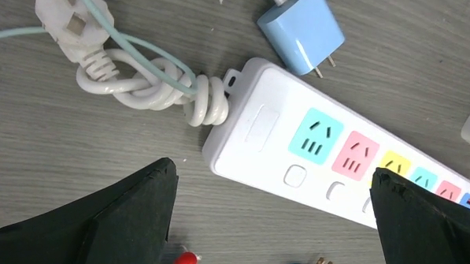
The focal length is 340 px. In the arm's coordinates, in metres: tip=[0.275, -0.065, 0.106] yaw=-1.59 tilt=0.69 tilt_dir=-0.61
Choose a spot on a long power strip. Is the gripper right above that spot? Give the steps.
Long power strip: at (263, 124)
Going straight down, the gripper lands at: (229, 129)
Error right in the image ≈ 0.022 m
Error up in the image ≈ 0.000 m
Image right, in the arm's axes = (cos(yaw), sin(yaw)) = (cos(-1.59), sin(-1.59)) = (-0.019, -1.000)
Image up, in the arm's axes = (-sin(yaw), cos(yaw)) = (1.000, -0.019)
Move = error right × image right + error up × image up = 0.022 × (-0.019, -1.000) + 0.000 × (1.000, -0.019) = (0.000, -0.022) m
Goal = tip + move = (0.275, -0.065) + (0.000, -0.022) = (0.275, -0.087) m
Distance to move = √(0.000² + (-0.022)²) = 0.022 m
Lined up (within 0.02 m)? 0.022 ≥ 0.02, so no
